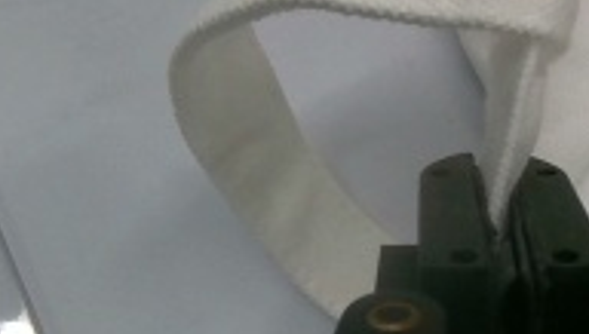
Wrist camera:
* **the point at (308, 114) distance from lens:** 16.5 cm.
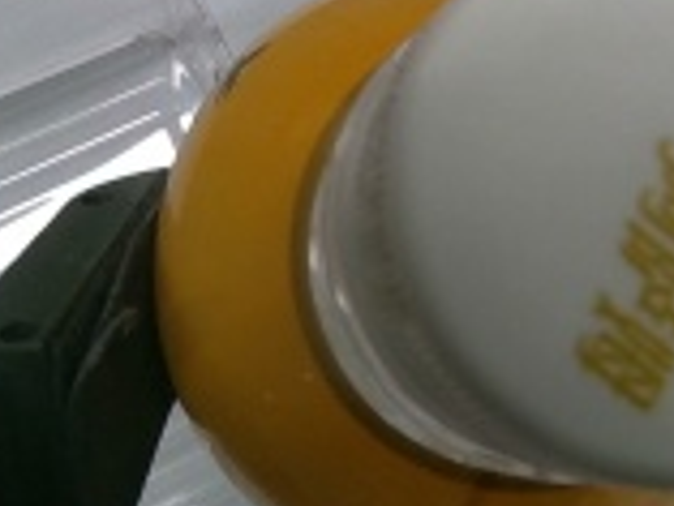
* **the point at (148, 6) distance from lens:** 31.0 cm.
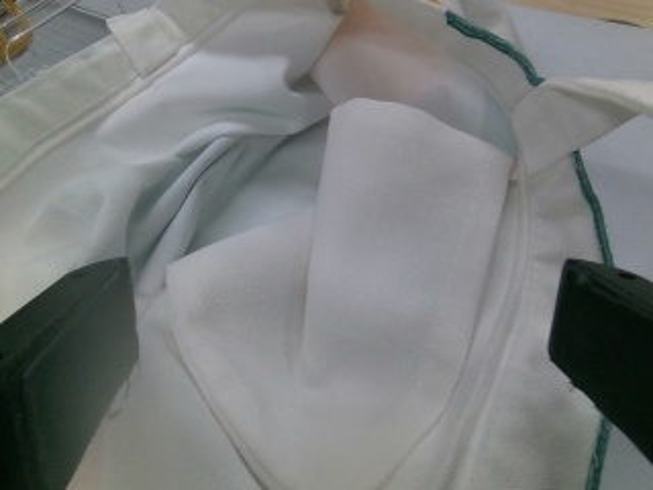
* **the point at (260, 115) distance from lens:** 21.1 cm.
